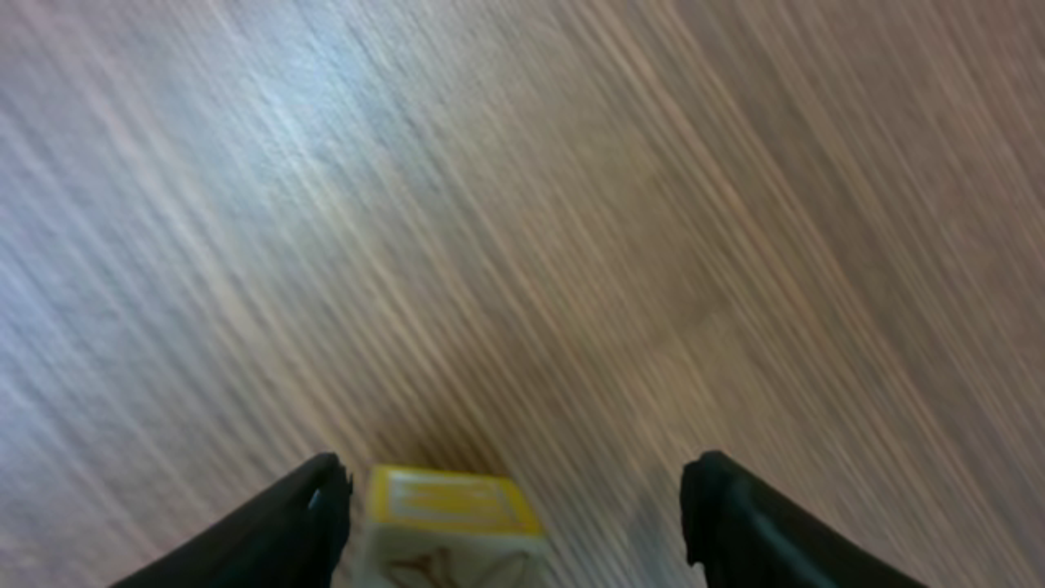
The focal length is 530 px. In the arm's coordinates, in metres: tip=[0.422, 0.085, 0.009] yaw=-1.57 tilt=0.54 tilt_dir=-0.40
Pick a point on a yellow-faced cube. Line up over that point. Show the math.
Yellow-faced cube: at (454, 536)
Spot straight below the gripper: (496, 452)
Error right in the image ≈ -0.012 m
Error up in the image ≈ -0.005 m
Image right, in the arm's axes = (cos(yaw), sin(yaw)) = (cos(-1.57), sin(-1.57)) = (0.001, -1.000)
Image up, in the arm's axes = (-sin(yaw), cos(yaw)) = (1.000, 0.001)
Move = error right × image right + error up × image up = -0.012 × (0.001, -1.000) + (-0.005) × (1.000, 0.001) = (-0.005, 0.012) m
Goal = tip + move = (0.422, 0.085) + (-0.005, 0.012) = (0.417, 0.097) m
Length of the move = √((-0.005)² + 0.012²) = 0.013 m
Lined up before moving (within 0.02 m)? 0.013 < 0.02, so yes
